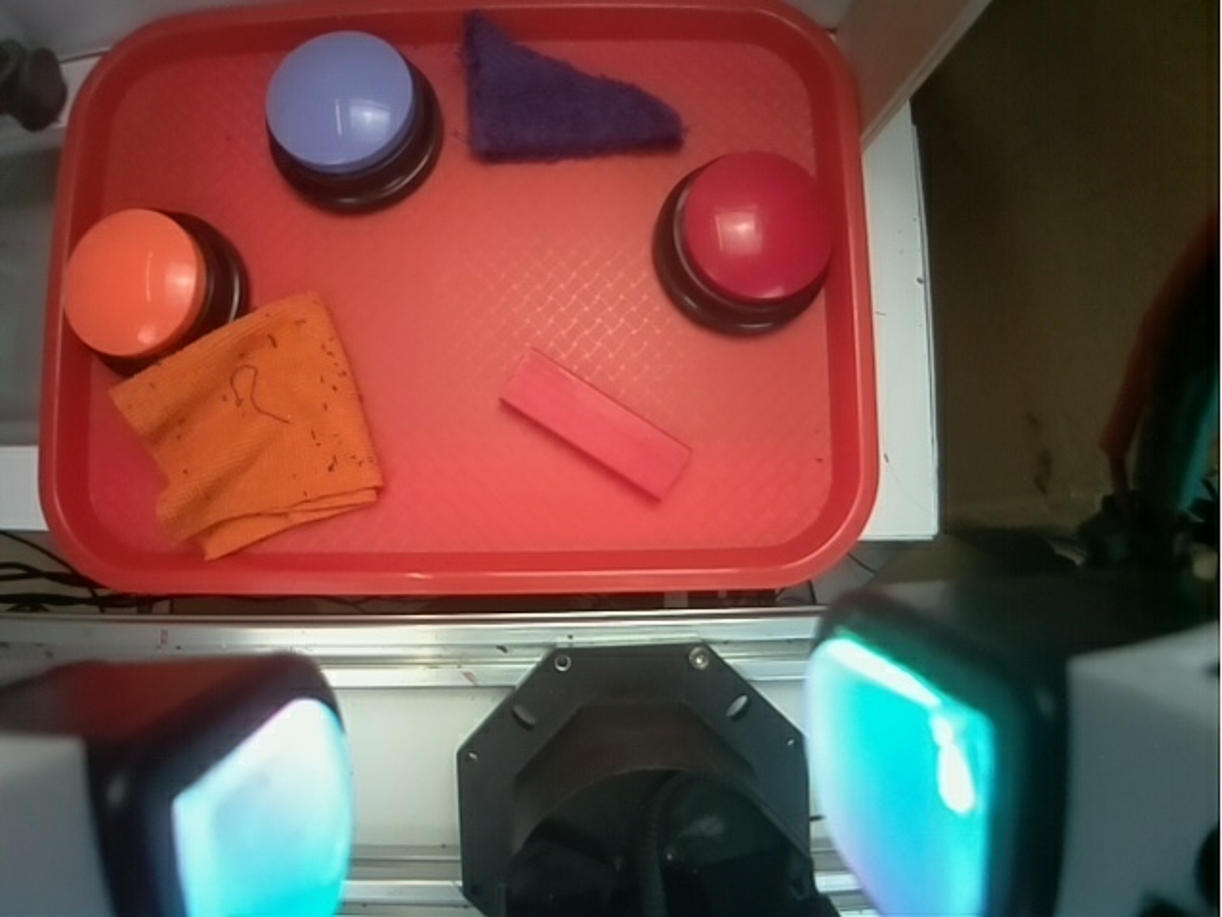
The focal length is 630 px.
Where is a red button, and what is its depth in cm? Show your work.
Pixel: (749, 232)
Edge pixels: (675, 215), (833, 242)
Apparent size = √((833 − 675)² + (242 − 215)²) = 160 px
Physical size ≈ 7.3 cm
Depth = focal length × physical size ÷ apparent size = 630 × 7.3 ÷ 160 = 28.7 cm
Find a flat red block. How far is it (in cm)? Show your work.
Pixel: (594, 423)
Edge pixels: (514, 373), (679, 478)
Apparent size = √((679 − 514)² + (478 − 373)²) = 196 px
Physical size ≈ 9.0 cm
Depth = focal length × physical size ÷ apparent size = 630 × 9.0 ÷ 196 = 28.9 cm
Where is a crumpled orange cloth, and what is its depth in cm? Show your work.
Pixel: (254, 419)
Edge pixels: (158, 466), (357, 389)
Apparent size = √((357 − 158)² + (466 − 389)²) = 213 px
Physical size ≈ 9.7 cm
Depth = focal length × physical size ÷ apparent size = 630 × 9.7 ÷ 213 = 28.7 cm
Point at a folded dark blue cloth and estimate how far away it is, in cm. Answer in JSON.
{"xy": [552, 98], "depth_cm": 29.3}
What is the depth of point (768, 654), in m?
0.278
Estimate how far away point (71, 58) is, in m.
0.294
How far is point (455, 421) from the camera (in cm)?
29.8
